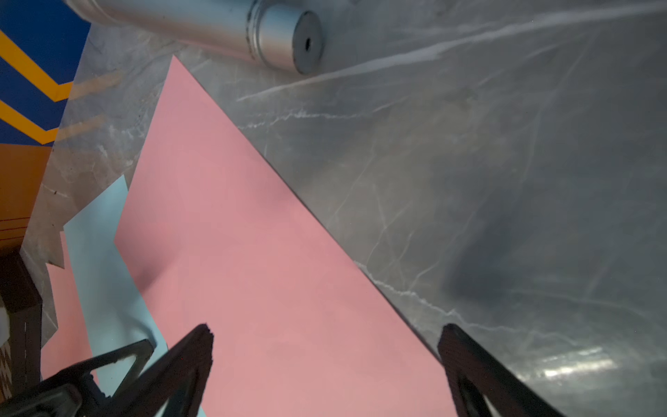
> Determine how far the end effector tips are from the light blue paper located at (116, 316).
Estimated at 330 millimeters.
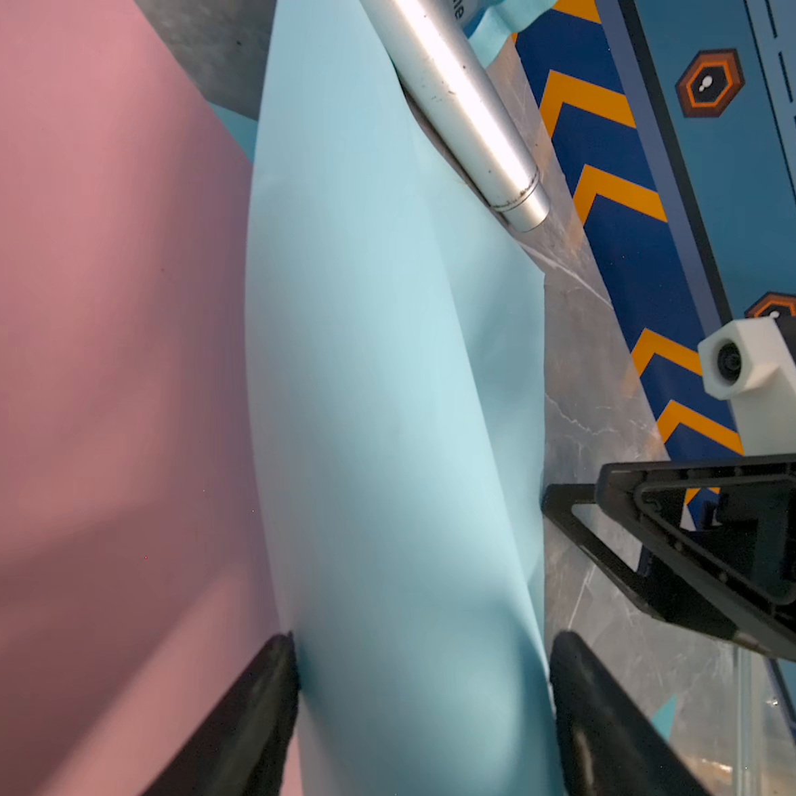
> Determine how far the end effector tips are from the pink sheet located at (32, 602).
Estimated at 79 millimeters.
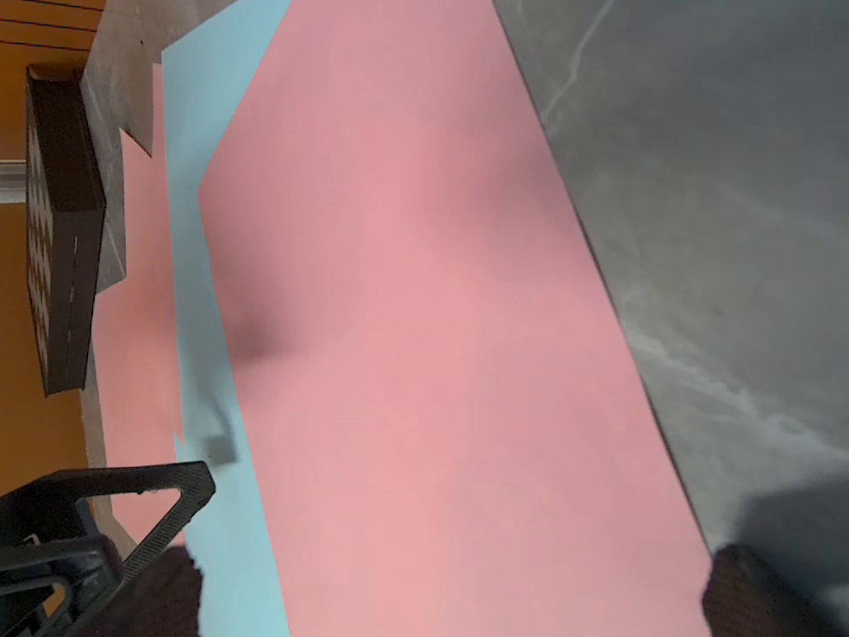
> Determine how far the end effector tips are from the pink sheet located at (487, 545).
Estimated at 57 millimeters.
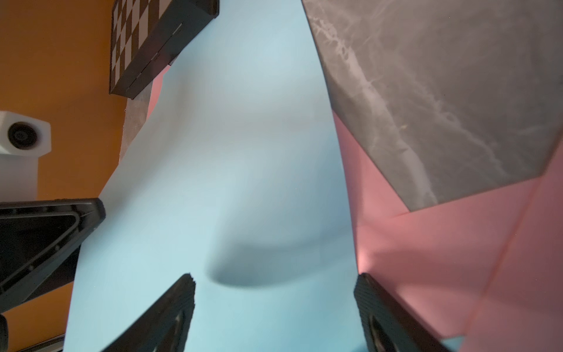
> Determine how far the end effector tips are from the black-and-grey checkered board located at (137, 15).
Estimated at 342 millimeters.
